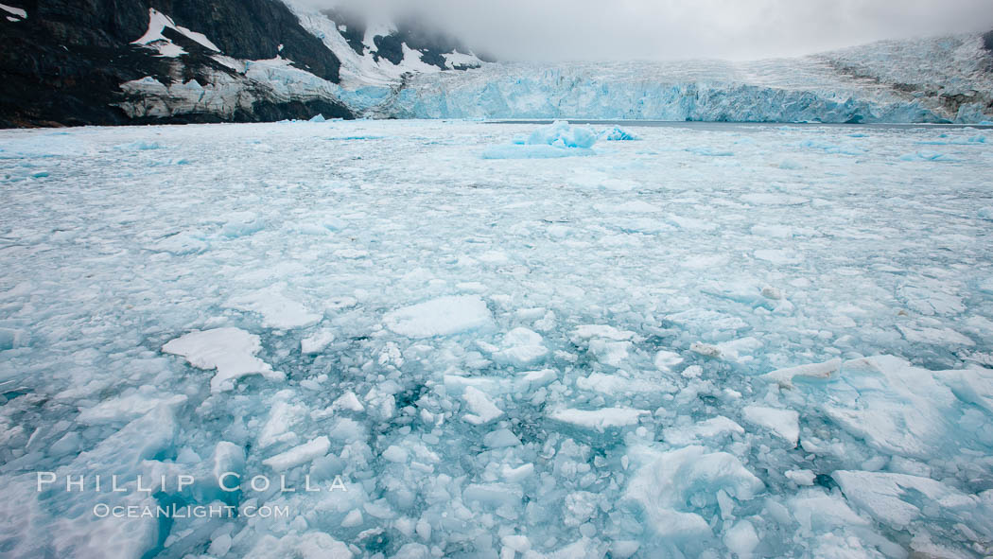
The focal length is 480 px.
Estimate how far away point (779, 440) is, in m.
3.63
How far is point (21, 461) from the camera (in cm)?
342.2
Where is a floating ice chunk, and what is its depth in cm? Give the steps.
Location: (687, 486)
Opposite edges: (624, 497), (759, 480)
Span in the image = sqrt((759 - 624)**2 + (497 - 480)**2) = 136 px
Physical span ~ 95.0 cm
Distance from the camera = focal length * physical span / span in the image = 480 * 95.0 / 136 = 335.3 cm
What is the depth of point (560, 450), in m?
3.61
